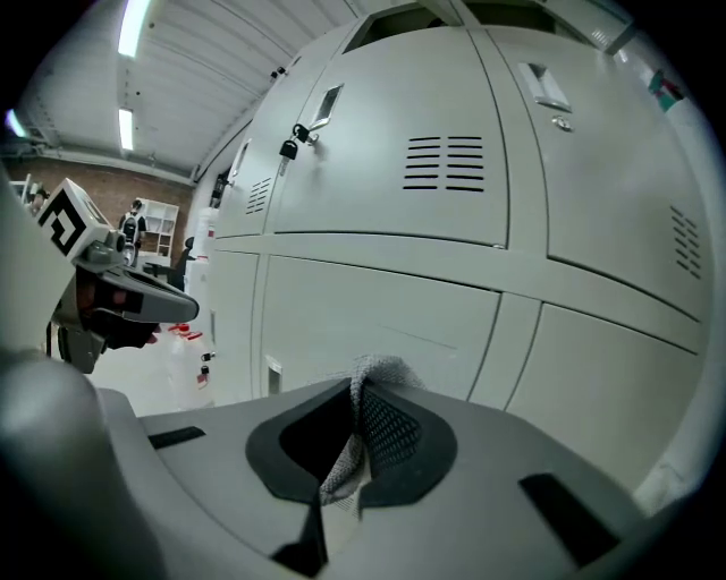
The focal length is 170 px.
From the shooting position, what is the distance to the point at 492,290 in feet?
0.34

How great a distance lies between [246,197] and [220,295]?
0.22 m

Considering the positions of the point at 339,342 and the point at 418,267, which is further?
the point at 339,342

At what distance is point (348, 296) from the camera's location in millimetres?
159

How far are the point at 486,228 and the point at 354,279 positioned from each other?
0.12 metres

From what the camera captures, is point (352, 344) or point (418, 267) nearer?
point (418, 267)

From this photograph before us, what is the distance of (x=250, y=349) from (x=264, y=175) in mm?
308

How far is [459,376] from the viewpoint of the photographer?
11.1 cm

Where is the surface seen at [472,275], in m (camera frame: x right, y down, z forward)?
(0.081, -0.011, 0.110)

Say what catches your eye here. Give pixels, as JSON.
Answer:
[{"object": "grey woven cloth", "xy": [377, 370]}]

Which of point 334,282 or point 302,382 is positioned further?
point 302,382

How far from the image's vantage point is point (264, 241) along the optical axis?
23.1 cm

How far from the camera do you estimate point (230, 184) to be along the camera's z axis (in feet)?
1.06

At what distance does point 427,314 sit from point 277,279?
7.30 inches

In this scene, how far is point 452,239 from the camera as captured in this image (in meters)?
0.12

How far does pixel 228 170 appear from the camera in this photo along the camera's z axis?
2534 mm

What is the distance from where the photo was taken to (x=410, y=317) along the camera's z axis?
5.19 inches

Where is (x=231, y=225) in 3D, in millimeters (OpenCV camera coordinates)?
(-275, -141, 304)
